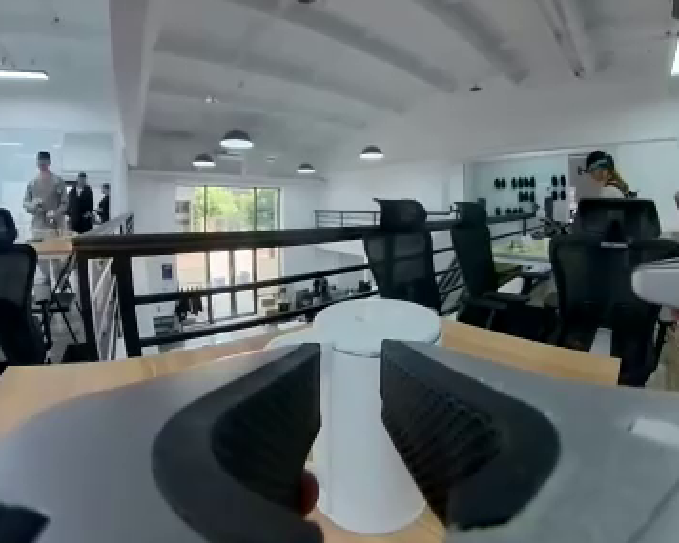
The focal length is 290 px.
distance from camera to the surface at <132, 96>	205 centimetres
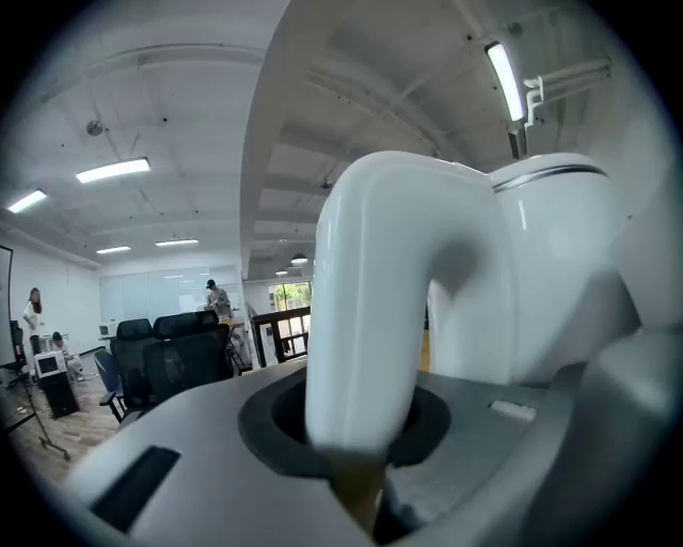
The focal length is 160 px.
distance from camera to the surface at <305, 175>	335 centimetres
